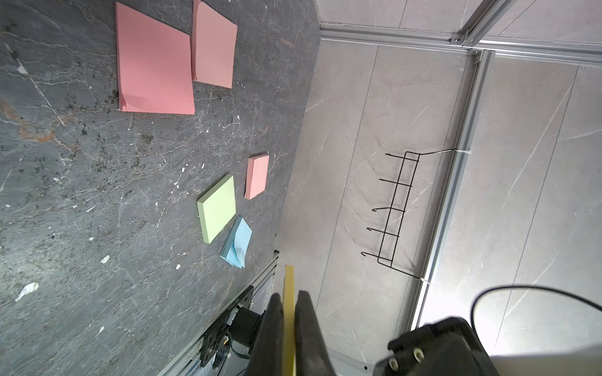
The offset in depth of the spot at pixel (233,331) relative to the spot at pixel (63,327) is 31.2 centimetres.
Seen from the camera, the spot at pixel (527,343) lies at a depth of 67.5 centimetres.
The 3D distance between the spot at pixel (233,331) and the spot at pixel (47,235) comes to 42.6 centimetres.
Looking through the camera, the spot at pixel (36,352) is about 17.0 centimetres away.
